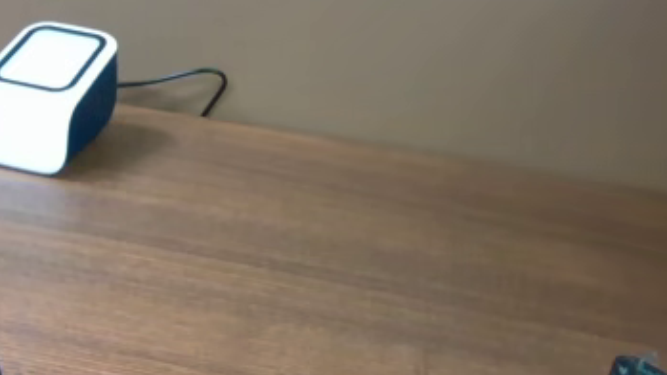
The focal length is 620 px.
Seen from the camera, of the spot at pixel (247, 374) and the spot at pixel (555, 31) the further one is the spot at pixel (555, 31).
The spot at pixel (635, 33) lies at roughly 577 millimetres from the camera.
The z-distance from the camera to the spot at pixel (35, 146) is 468 millimetres.
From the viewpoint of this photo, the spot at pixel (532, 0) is 566 millimetres away.
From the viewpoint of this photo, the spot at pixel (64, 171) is 488 millimetres away.
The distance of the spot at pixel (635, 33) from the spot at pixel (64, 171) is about 520 millimetres.
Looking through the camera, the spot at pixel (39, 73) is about 480 millimetres away.
